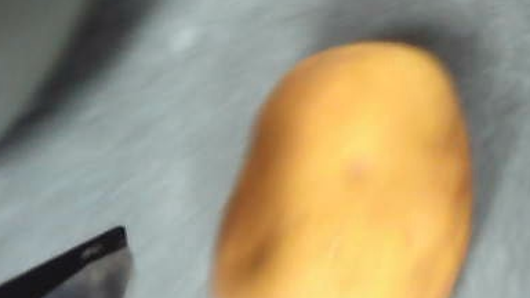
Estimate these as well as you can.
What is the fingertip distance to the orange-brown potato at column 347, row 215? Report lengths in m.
0.006

